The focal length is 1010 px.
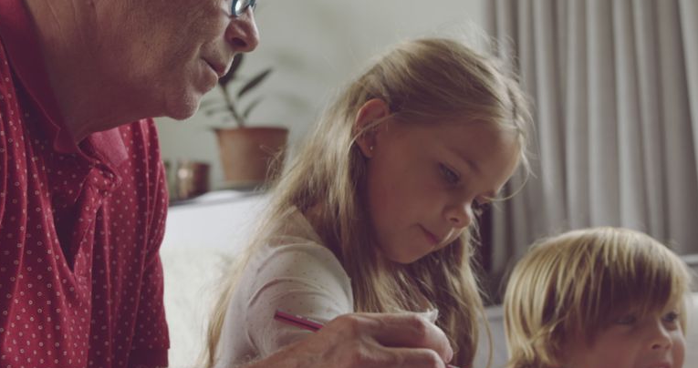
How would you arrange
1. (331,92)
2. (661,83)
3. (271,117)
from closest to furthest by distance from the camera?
(331,92) → (661,83) → (271,117)

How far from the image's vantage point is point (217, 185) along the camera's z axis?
4.30 m

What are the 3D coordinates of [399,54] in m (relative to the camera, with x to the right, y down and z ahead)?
(0.07, -0.19, 1.48)

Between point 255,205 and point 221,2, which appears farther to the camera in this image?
point 255,205

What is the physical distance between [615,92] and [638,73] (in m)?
0.10

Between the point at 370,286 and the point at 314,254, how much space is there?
0.47ft

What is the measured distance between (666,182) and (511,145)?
73.2 inches

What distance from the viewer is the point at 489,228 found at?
3459 millimetres

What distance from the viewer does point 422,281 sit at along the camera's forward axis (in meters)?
1.52

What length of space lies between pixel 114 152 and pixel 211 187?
305 centimetres

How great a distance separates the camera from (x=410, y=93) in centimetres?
139

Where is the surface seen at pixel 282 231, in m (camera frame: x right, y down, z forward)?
(-0.09, 0.06, 1.31)

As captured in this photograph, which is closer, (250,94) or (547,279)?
(547,279)

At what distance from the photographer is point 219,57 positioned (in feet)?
4.14

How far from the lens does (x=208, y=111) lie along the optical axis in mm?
4280

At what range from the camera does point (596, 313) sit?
166 centimetres

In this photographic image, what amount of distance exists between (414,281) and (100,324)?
0.46 m

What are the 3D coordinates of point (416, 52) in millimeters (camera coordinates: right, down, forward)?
(98, -192, 1461)

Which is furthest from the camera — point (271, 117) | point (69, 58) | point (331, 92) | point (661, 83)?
point (271, 117)

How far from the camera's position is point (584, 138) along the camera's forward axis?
3.26 metres

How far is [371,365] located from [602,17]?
2.59m

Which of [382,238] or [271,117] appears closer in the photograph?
[382,238]

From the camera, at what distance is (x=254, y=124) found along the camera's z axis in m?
4.29
